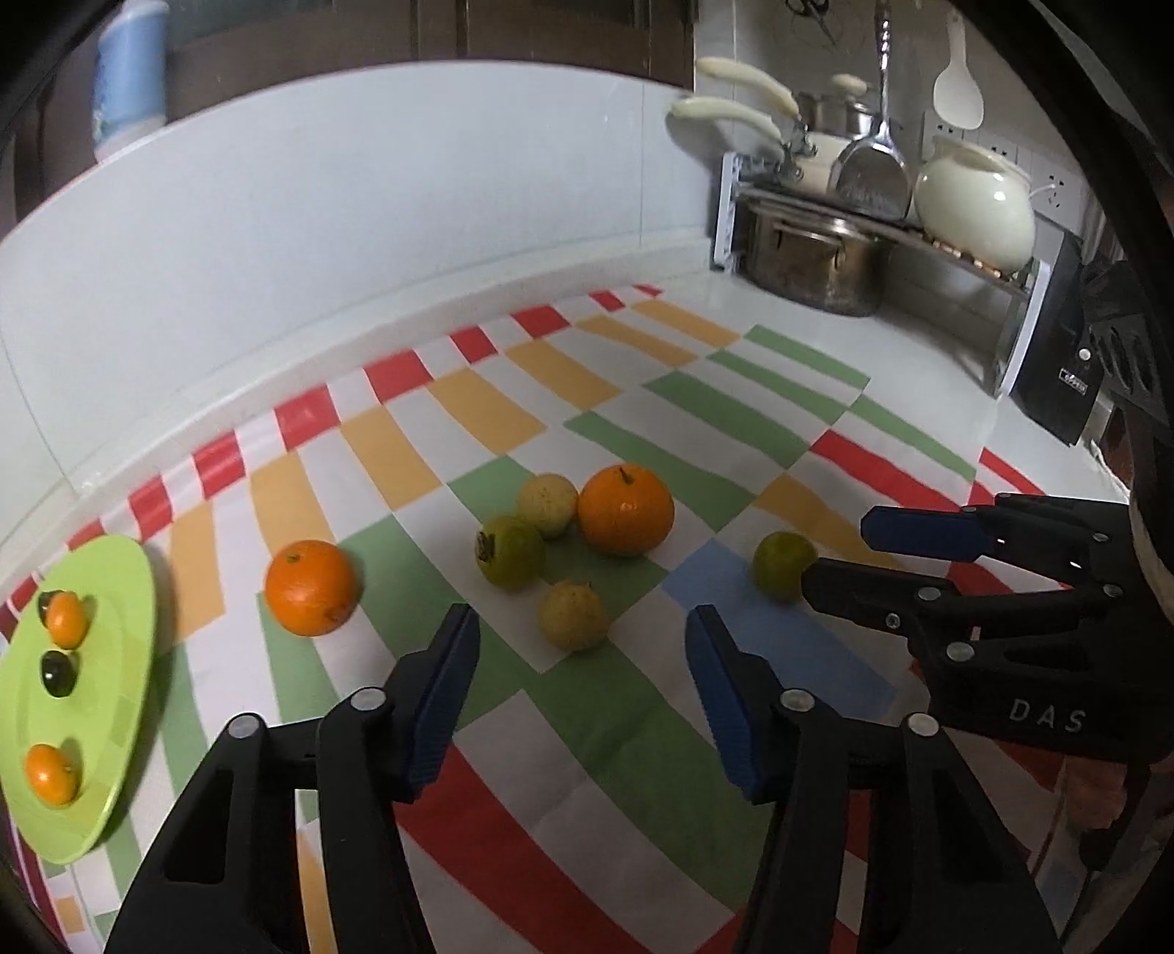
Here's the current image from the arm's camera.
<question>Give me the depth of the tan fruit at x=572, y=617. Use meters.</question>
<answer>Roughly 0.151 meters.</answer>
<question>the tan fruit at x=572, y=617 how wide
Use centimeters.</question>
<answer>Roughly 2.3 centimeters.</answer>
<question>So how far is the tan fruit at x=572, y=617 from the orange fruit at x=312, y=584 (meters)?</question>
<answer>Roughly 0.102 meters.</answer>
